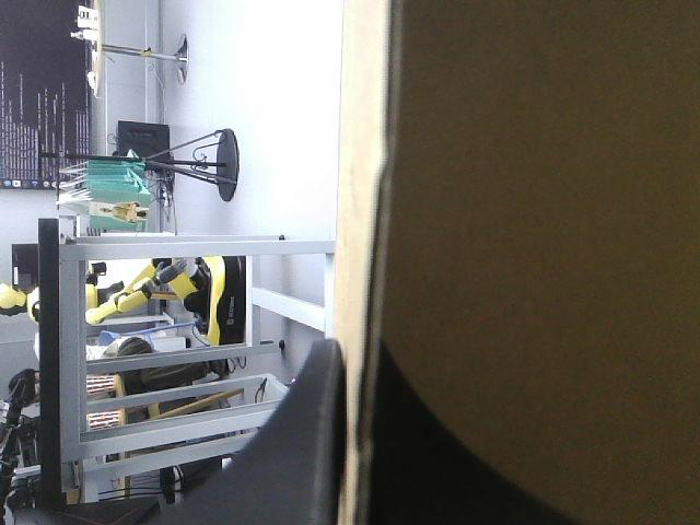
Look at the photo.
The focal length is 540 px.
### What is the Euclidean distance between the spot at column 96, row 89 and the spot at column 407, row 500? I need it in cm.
roughly 470 cm

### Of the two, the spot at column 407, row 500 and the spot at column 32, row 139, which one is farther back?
the spot at column 32, row 139

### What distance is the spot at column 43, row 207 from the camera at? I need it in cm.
roughly 414 cm

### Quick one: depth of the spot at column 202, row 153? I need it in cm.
roughly 384 cm

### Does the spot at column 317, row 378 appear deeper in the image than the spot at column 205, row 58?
no

